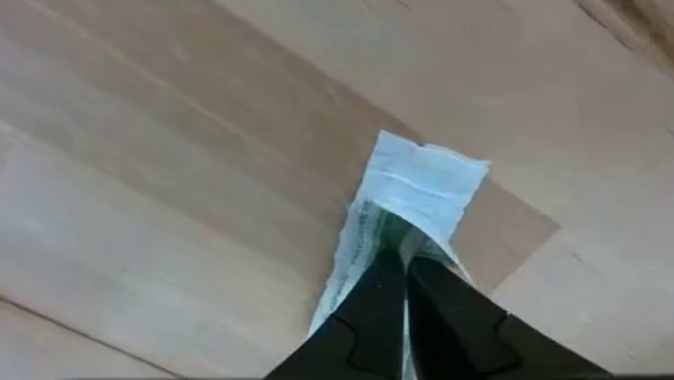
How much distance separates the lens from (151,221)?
106 millimetres

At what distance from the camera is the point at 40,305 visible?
0.122 metres

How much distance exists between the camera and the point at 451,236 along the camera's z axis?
0.101m

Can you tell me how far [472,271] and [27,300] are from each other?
0.345 ft

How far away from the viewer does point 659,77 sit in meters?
0.081

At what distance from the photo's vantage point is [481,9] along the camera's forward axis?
7.8cm

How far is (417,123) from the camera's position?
8.9 cm

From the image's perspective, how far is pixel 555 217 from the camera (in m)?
0.097

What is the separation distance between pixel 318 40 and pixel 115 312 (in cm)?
8.3

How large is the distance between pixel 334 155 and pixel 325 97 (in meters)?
0.011

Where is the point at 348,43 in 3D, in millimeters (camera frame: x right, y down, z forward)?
(2, -25, 83)

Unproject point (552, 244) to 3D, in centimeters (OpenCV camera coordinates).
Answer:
(4.5, 1.1, 10.0)

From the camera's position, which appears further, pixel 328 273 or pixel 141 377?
pixel 141 377

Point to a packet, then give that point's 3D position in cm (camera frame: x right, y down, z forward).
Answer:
(414, 190), at (1.5, 0.0, 9.6)

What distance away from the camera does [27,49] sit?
0.089 metres

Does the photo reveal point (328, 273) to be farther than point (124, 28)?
Yes

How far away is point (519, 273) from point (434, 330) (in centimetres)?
3.5

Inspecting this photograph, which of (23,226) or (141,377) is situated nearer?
(23,226)
